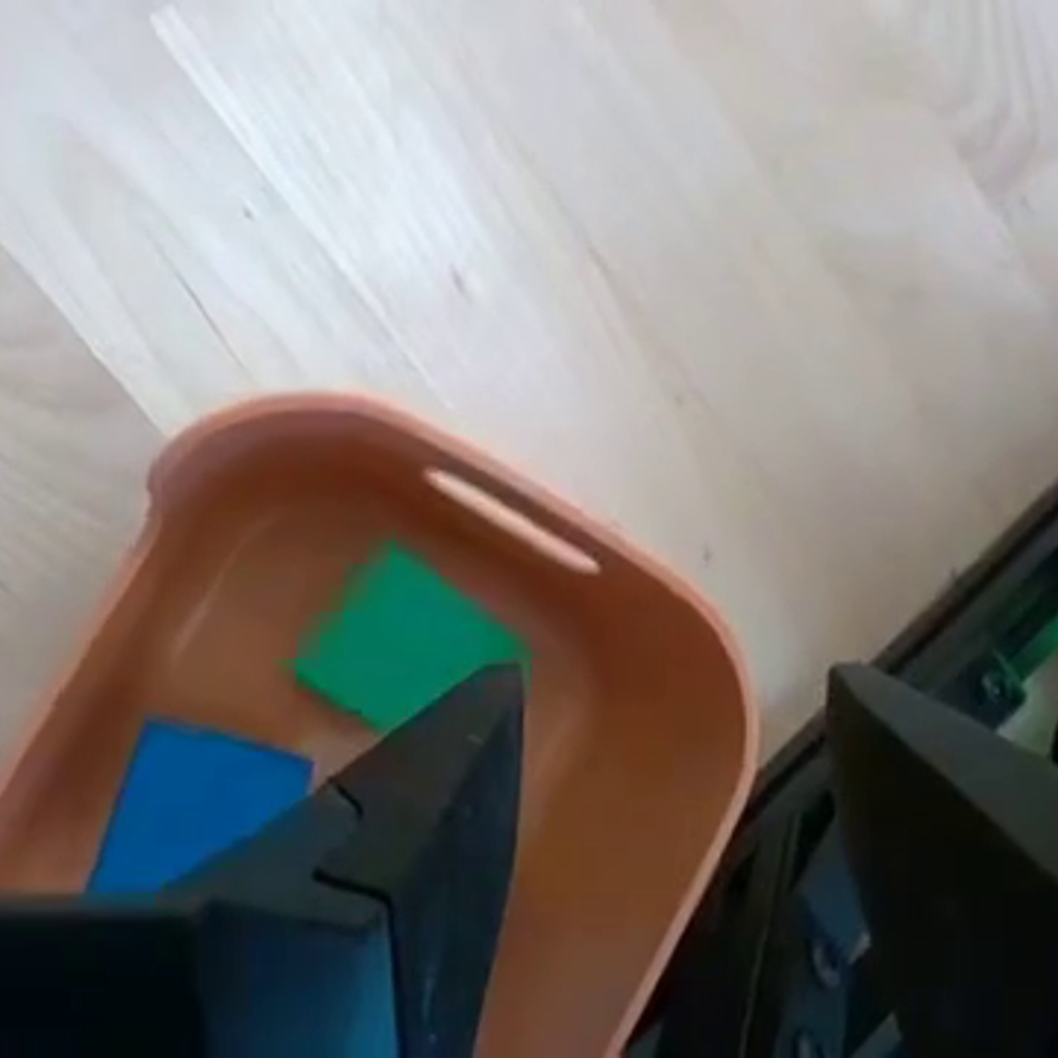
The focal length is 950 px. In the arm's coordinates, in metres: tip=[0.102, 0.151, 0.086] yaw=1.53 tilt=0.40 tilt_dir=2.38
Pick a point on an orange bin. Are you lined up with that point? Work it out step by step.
Orange bin: pixel (650, 662)
Going straight down, the gripper lands at: (517, 592)
Error right in the image ≈ 0.022 m
Error up in the image ≈ -0.012 m
Image right, in the arm's axes = (cos(yaw), sin(yaw)) = (cos(1.53), sin(1.53)) = (0.041, 0.999)
Image up, in the arm's axes = (-sin(yaw), cos(yaw)) = (-0.999, 0.041)
Move = error right * image right + error up * image up = 0.022 * (0.041, 0.999) + (-0.012) * (-0.999, 0.041) = (0.013, 0.021) m
Goal = tip + move = (0.102, 0.151) + (0.013, 0.021) = (0.115, 0.172) m
Length of the move = sqrt(0.013^2 + 0.021^2) = 0.025 m
Lined up (within 0.02 m)? 0.025 >= 0.02, so no
